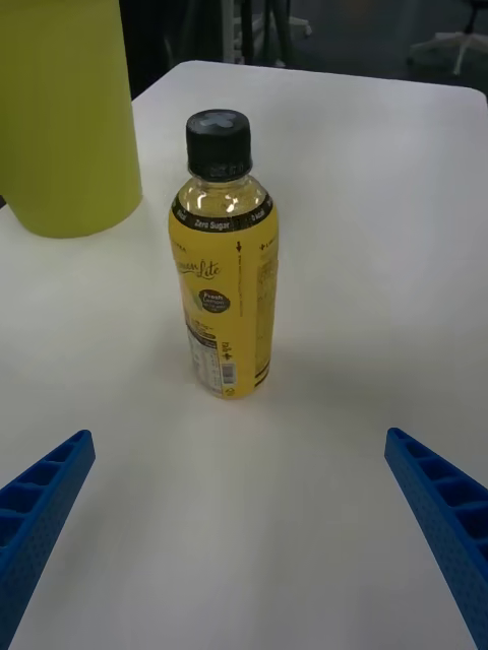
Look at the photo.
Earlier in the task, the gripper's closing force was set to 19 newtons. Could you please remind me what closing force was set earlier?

The closing force was set to 19 newtons.

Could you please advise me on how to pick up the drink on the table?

Grip it gently around the middle of its body and keep it upright as you lift.

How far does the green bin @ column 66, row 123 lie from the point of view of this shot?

Roughly 365mm

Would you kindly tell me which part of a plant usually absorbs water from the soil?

The roots usually absorb water from the soil.

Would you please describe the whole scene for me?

A bottle with a yellow label stands upright on a white table, with a yellow-green container to its left. Two blue gripper fingers reach in from the lower corners, and the background is dark with part of a chair base visible.

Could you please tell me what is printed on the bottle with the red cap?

The cap is black; "Zero Sugar" is printed.

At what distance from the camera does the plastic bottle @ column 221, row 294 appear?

Roughly 226mm

